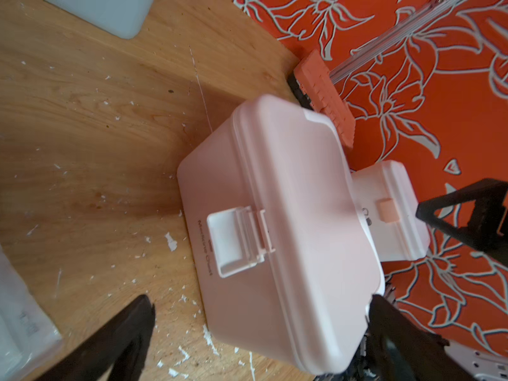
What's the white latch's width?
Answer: 0.043 m
